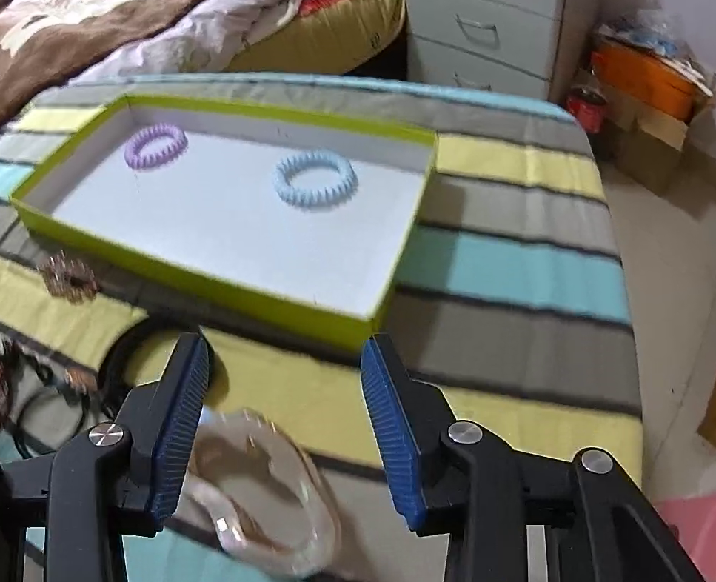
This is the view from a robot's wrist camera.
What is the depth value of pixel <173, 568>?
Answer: 159 millimetres
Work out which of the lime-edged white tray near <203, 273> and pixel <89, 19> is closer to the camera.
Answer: The lime-edged white tray near <203, 273>
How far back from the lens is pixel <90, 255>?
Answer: 258 millimetres
